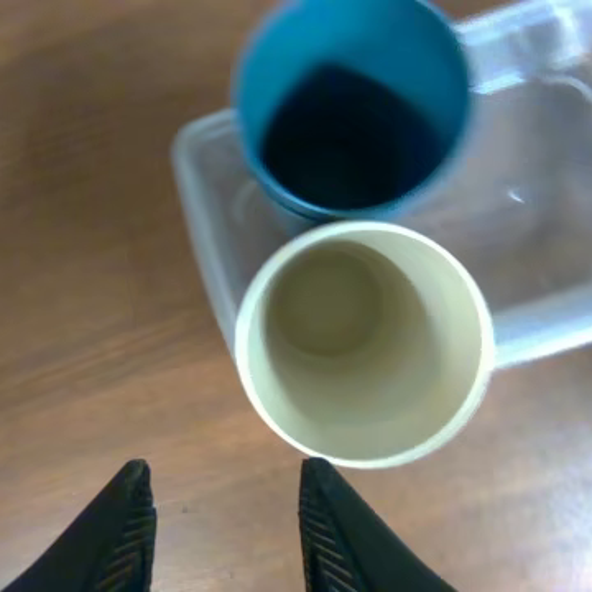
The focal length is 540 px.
Input: Is the blue cup at (388, 73) leftward or rightward of the gripper? Reply in plain English.
Output: My answer: right.
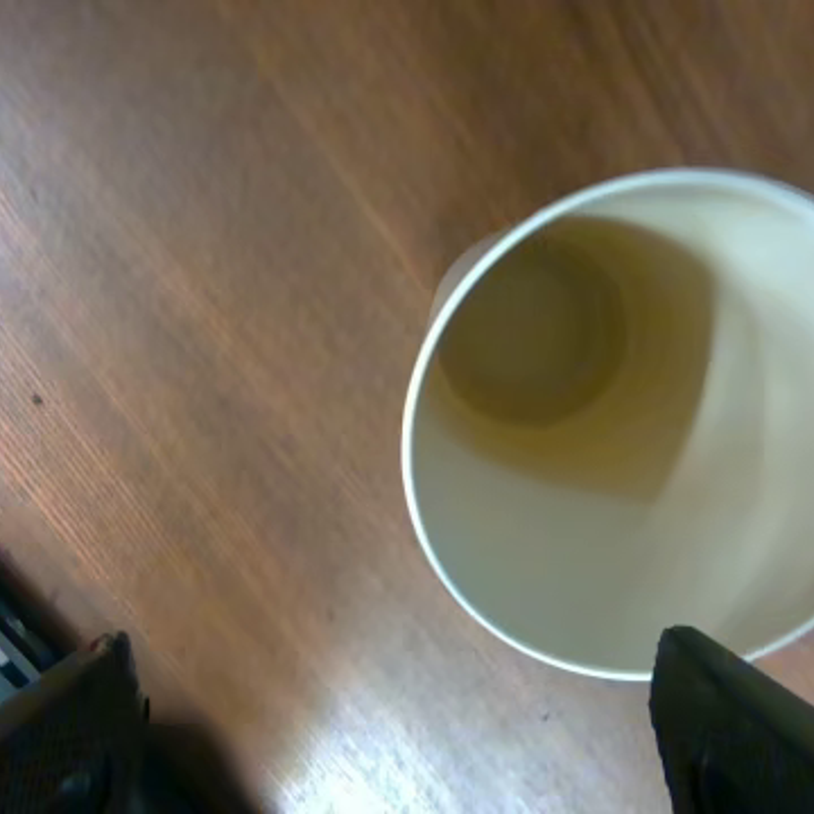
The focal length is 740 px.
Input: Is the cup at (681, 507) leftward or rightward of the gripper? Reply in plain English.
Output: My answer: right.
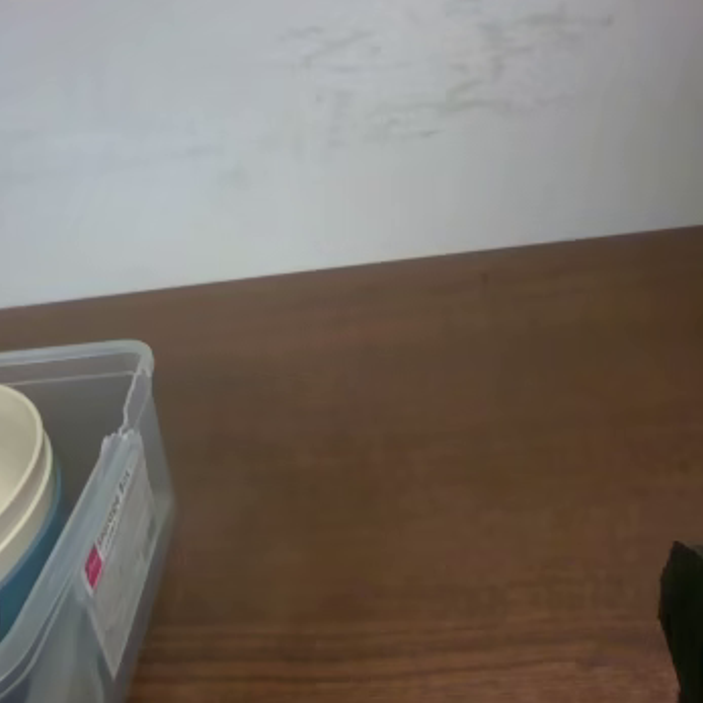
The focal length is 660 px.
Input: Is the container at (61, 663) leftward or rightward of the gripper? Reply in plain English.
Output: My answer: left.
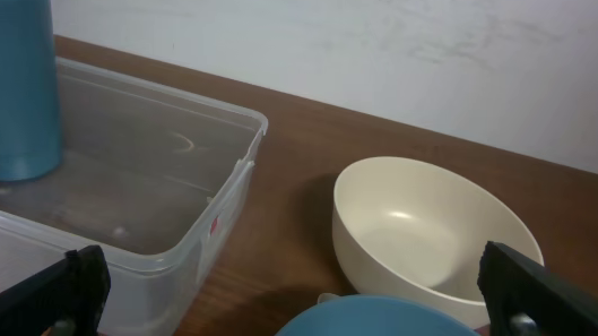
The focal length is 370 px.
Input: Is the container at (144, 192) leftward or rightward of the gripper? Reply in plain English.
Output: My answer: left.
